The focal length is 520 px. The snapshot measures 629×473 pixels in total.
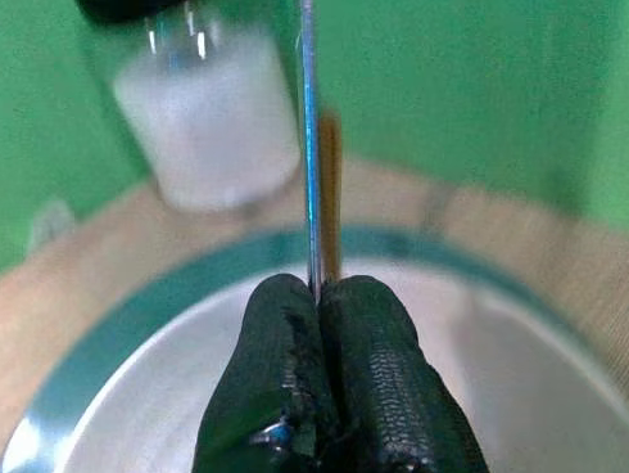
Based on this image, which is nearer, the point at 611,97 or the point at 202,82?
the point at 611,97

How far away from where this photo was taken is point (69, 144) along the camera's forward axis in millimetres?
356

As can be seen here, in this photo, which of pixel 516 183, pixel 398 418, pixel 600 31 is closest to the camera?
pixel 398 418

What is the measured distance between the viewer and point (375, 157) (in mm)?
342

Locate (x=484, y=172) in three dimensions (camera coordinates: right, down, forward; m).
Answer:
(0.091, -0.034, 0.288)

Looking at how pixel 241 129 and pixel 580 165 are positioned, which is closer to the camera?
pixel 580 165

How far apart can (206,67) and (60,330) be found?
0.578 feet

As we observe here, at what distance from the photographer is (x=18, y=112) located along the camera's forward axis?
331 millimetres

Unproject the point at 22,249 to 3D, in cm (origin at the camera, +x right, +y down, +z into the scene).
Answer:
(-20.9, 1.0, 36.0)

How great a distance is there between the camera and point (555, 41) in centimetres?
22.2

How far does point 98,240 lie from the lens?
361 mm

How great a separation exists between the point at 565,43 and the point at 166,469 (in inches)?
8.77

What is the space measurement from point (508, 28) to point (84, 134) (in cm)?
27.7

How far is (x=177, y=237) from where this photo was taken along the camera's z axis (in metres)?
0.342

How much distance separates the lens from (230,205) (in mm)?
339

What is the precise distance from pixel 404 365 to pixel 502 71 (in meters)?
0.213

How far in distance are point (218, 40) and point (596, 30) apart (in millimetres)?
182

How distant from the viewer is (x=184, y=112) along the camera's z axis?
301mm

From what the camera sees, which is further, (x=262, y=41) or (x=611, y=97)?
(x=262, y=41)

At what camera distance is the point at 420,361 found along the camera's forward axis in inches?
2.73

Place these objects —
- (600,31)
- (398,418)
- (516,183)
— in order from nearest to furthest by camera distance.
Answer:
(398,418) → (600,31) → (516,183)

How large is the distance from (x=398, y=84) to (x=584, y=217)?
117 millimetres

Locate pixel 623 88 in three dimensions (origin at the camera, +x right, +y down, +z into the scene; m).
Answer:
(0.121, -0.058, 0.215)
